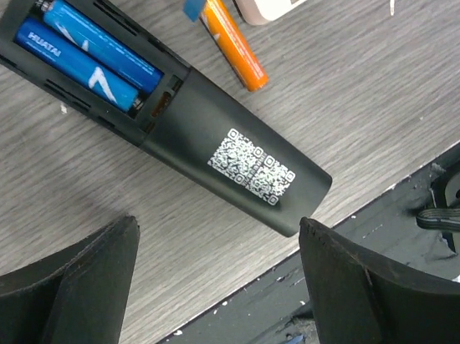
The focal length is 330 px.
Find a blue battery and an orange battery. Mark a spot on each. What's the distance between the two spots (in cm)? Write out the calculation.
Blue battery: pixel (34, 37), depth ≈ 10.9 cm
Orange battery: pixel (217, 17), depth ≈ 12.9 cm
Difference across the image ≈ 6.3 cm
Depth difference = 12.9 − 10.9 = 2.0 cm
Straight-line distance = √(difference across the image² + depth difference²) = √(6.3² + 2.0²) = 6.6 cm
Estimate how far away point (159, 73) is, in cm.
12.5
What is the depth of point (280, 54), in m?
0.149
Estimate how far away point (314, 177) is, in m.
0.156
